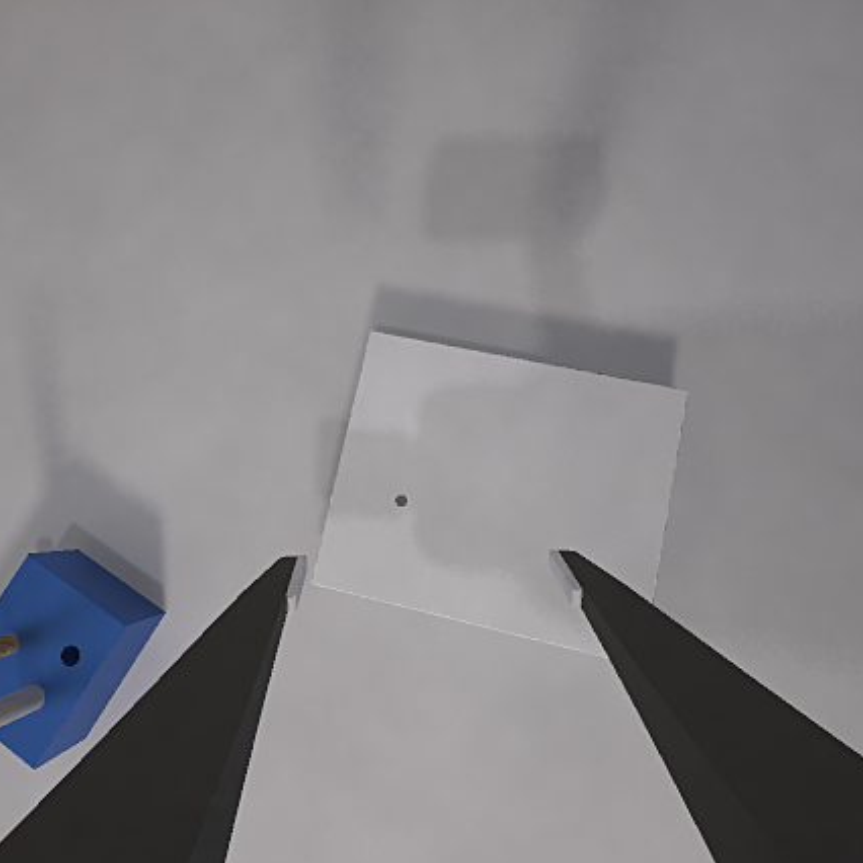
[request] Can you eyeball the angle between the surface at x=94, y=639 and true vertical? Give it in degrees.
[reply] 90 degrees
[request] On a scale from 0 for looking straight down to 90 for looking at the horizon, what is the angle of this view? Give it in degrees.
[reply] 9 degrees
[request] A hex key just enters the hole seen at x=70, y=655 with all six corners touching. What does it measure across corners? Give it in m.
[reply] 0.008 metres
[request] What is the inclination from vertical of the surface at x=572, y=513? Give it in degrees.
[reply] 90 degrees
